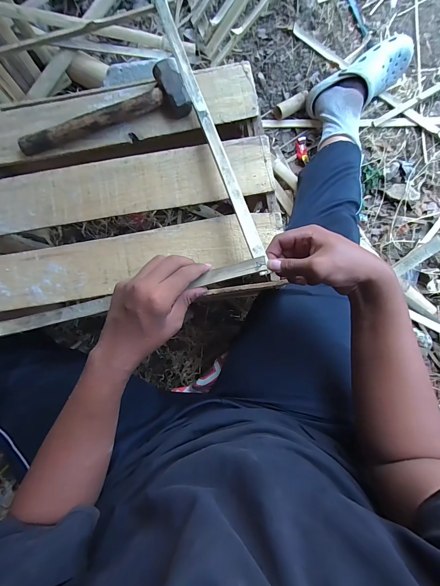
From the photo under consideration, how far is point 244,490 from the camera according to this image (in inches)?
10.32

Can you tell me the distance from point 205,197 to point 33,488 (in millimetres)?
434

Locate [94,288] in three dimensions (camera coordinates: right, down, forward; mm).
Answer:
(-200, -7, 455)

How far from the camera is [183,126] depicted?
458mm

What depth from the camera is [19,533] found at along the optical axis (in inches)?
11.59

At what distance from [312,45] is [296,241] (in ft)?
2.559

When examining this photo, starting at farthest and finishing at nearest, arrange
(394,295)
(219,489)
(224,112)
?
1. (224,112)
2. (394,295)
3. (219,489)

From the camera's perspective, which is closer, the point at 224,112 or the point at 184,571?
the point at 184,571

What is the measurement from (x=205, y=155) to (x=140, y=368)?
0.570 m

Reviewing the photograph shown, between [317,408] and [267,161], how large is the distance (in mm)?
389

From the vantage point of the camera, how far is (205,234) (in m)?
0.451

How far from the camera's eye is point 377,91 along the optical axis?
0.763 m

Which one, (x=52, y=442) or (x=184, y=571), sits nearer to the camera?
(x=184, y=571)

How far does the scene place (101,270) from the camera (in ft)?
1.501

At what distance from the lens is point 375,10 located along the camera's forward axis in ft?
2.636

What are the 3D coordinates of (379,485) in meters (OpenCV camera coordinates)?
(0.185, 0.224, 0.332)

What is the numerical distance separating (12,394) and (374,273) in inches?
22.80

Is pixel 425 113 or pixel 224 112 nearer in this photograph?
pixel 224 112

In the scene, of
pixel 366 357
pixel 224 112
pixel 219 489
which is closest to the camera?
pixel 219 489

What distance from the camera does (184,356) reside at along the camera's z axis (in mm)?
726

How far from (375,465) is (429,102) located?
3.151ft

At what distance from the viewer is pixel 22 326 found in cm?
38.2

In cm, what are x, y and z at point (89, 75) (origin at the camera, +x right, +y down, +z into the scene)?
(-35.7, -59.5, 78.1)
